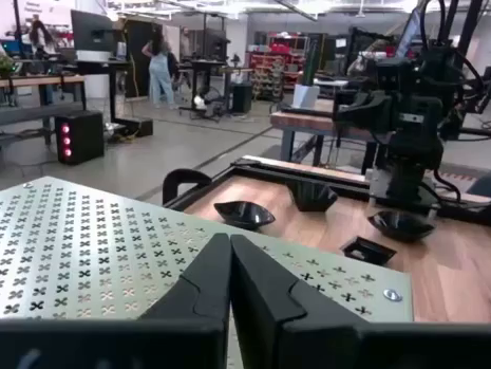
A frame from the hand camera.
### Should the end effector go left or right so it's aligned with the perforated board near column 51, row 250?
left

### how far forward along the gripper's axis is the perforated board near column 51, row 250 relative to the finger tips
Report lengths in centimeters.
approximately 9.1 cm

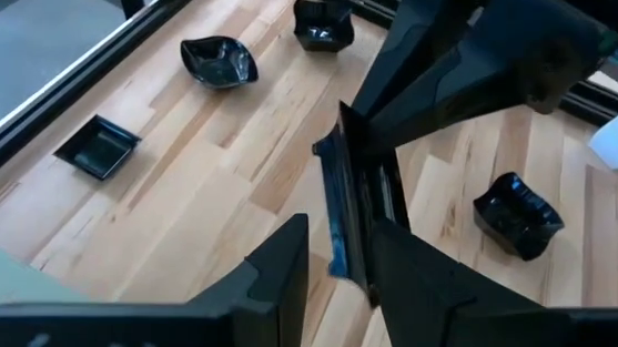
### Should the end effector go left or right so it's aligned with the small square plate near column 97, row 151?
left

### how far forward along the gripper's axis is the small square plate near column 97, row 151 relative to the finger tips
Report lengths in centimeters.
approximately 27.2 cm

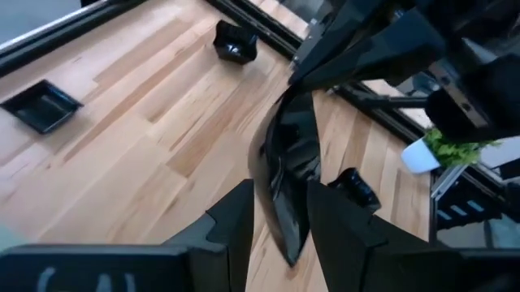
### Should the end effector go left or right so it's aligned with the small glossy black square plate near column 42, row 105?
left

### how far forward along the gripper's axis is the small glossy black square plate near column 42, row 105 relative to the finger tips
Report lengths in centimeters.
approximately 24.1 cm

